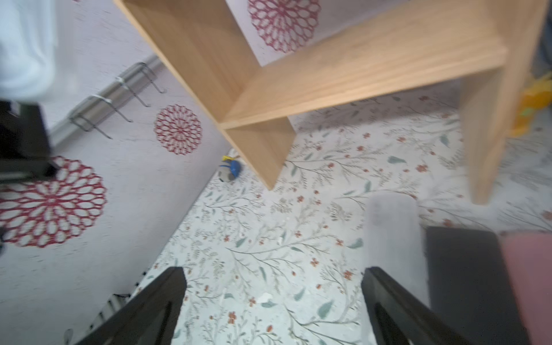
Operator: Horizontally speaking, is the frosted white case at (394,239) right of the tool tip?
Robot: yes
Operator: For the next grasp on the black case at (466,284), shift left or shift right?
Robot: right
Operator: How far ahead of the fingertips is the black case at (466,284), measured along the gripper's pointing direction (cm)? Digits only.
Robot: 8.0
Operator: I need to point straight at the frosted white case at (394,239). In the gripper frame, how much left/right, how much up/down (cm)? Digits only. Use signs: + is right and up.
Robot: 18.6, -13.8
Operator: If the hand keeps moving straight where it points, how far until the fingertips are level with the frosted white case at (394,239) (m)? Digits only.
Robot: 0.162
